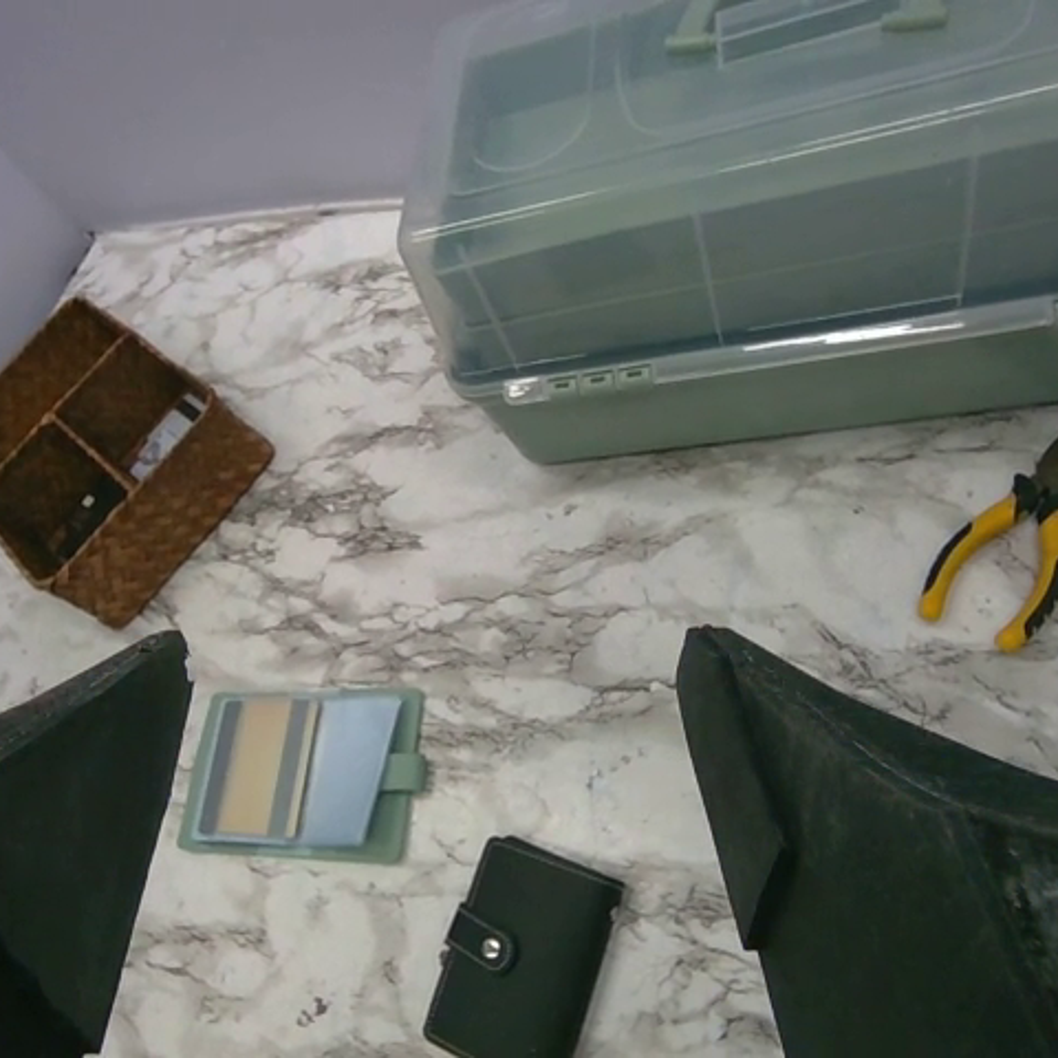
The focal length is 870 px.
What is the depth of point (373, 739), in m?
0.525
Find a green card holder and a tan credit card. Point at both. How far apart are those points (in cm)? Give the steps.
Green card holder: at (404, 776), depth ≈ 51.0 cm
Tan credit card: at (261, 754), depth ≈ 55.0 cm
Gap in the image plane ≈ 9.5 cm
Depth gap = 55.0 - 51.0 = 4.0 cm
Total distance = sqrt(gap in the image plane^2 + depth gap^2) = sqrt(9.5^2 + 4.0^2) = 10.3 cm
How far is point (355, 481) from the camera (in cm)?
64.7
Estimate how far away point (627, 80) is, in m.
0.416
